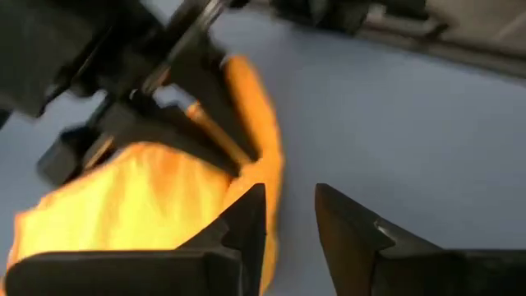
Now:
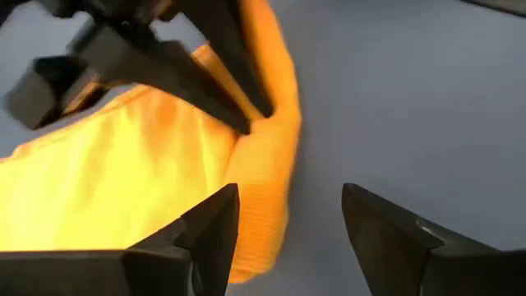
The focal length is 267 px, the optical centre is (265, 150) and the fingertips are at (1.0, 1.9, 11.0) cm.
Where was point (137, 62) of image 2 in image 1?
[143, 128]
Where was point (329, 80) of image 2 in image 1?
[307, 128]
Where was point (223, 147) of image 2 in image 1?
[219, 190]
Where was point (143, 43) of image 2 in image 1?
[147, 111]
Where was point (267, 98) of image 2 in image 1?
[253, 145]
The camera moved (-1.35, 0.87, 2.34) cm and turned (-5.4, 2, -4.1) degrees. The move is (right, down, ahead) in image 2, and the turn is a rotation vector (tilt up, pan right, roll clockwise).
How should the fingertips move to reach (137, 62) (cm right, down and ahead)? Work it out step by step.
In image 1: (143, 128)
Lens distortion: small
With the camera's turn undone = (143, 128) rotated by (5.4, -2, 4.1) degrees = (133, 92)
Parallax in y = 92 - 62 = 30 px
Pixels from centre = 92 - 150 = -58 px
Depth = (focal length * move down - pixels from centre * move ahead) / parallax = (267 * 0.87 - (-58) * 2.34) / 30 = (232.29 - (-135.72)) / 30 = 368.01 / 30 = 12.3 cm
Right of the camera = (x - centre x) * depth / focal length = (137 - 265) * 12.3 / 267 = -5.9 cm
Down from the camera = (y - centre y) * depth / focal length = (62 - 150) * 12.3 / 267 = -4.1 cm
From the fingertips = (right, down, depth) - fingertips = (-5.9, -4.1, 12.3) - (1.0, 1.9, 11.0) = (-6.9, -6.0, 1.3) cm
Between the fingers? no
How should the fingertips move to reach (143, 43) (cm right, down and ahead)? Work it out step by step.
In image 1: (147, 111)
Lens distortion: small
With the camera's turn undone = (147, 111) rotated by (5.4, -2, 4.1) degrees = (137, 75)
Parallax in y = 75 - 43 = 32 px
Pixels from centre = 75 - 150 = -75 px
Depth = (focal length * move down - pixels from centre * move ahead) / parallax = (267 * 0.87 - (-75) * 2.34) / 32 = (232.29 - (-175.5)) / 32 = 407.79 / 32 = 12.7 cm
Right of the camera = (x - centre x) * depth / focal length = (143 - 265) * 12.7 / 267 = -5.8 cm
Down from the camera = (y - centre y) * depth / focal length = (43 - 150) * 12.7 / 267 = -5.1 cm
From the fingertips = (right, down, depth) - fingertips = (-5.8, -5.1, 12.7) - (1.0, 1.9, 11.0) = (-6.8, -7.0, 1.7) cm
Between the fingers? no
